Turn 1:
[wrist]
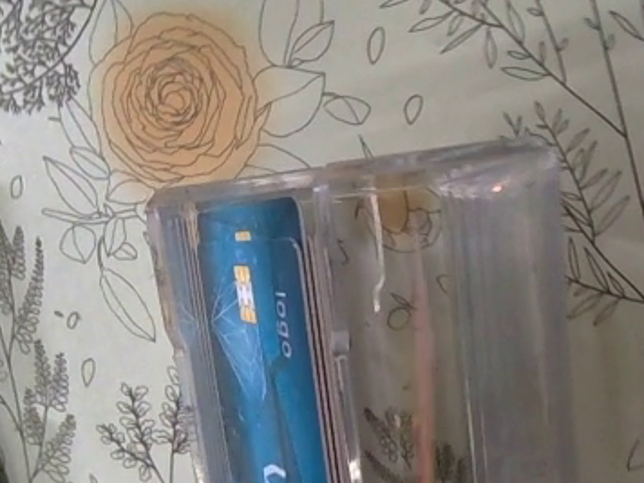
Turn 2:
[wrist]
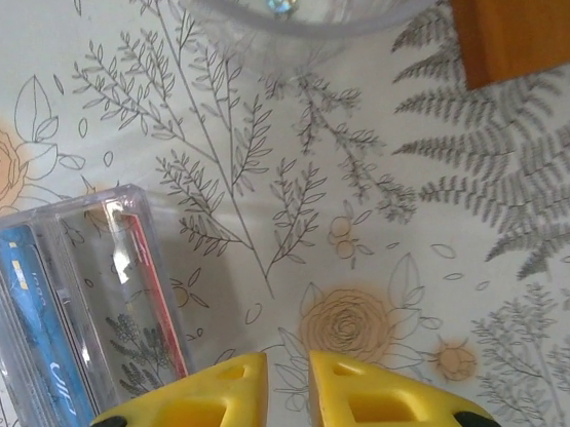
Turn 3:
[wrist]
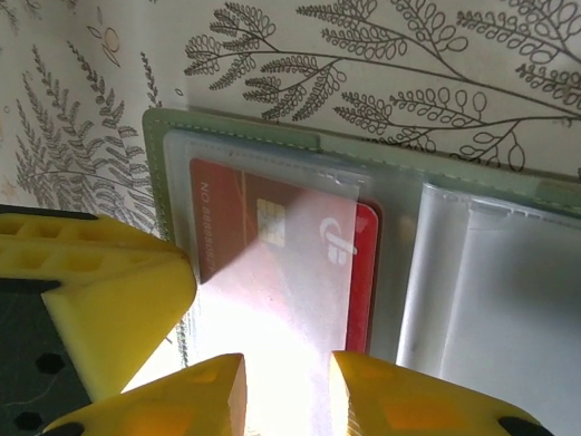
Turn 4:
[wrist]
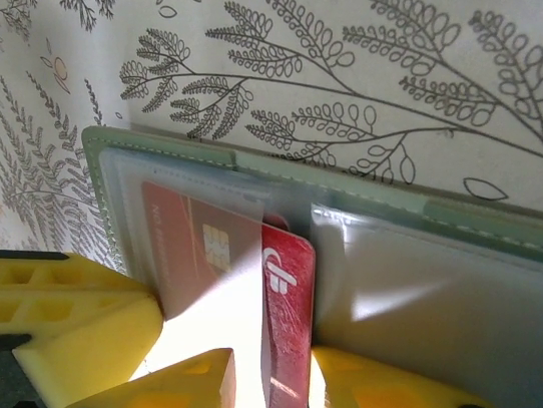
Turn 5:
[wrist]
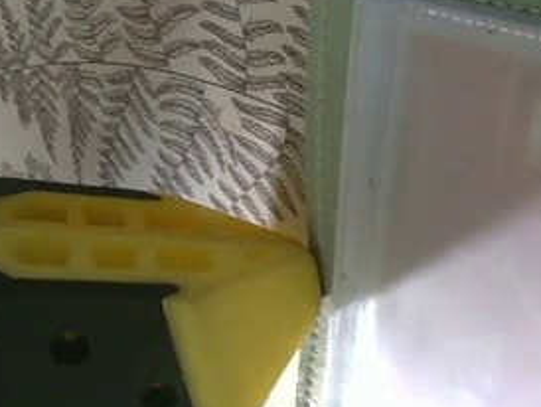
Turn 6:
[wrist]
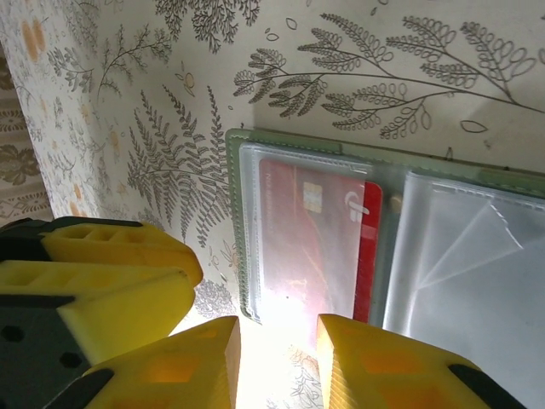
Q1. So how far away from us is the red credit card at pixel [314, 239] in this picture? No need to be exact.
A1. 129 millimeters.

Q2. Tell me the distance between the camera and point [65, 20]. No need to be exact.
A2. 261 millimeters.

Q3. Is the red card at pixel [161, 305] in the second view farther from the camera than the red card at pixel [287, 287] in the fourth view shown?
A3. Yes.

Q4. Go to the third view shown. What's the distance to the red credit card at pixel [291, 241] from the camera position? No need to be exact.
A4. 106 millimeters.

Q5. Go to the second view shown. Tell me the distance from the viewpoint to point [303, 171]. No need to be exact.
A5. 173 millimeters.

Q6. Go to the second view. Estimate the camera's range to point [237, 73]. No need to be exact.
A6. 166 millimeters.

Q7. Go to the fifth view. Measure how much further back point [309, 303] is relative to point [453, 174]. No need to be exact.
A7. 29 millimeters.

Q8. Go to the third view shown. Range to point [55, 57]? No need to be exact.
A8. 159 millimeters.

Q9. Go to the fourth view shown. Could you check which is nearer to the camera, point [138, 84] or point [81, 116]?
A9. Point [138, 84].

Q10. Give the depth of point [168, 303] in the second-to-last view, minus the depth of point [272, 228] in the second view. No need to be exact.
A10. -46 millimeters.

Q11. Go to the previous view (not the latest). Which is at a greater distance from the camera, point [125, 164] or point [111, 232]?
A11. Point [125, 164].

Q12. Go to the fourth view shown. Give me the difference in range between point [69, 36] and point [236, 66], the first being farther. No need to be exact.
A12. 37 millimeters.

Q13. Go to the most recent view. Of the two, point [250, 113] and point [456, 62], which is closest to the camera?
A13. Point [456, 62].

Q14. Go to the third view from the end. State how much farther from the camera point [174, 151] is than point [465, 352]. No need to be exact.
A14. 34 millimeters.

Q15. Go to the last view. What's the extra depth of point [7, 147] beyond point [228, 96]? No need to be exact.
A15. 383 millimeters.

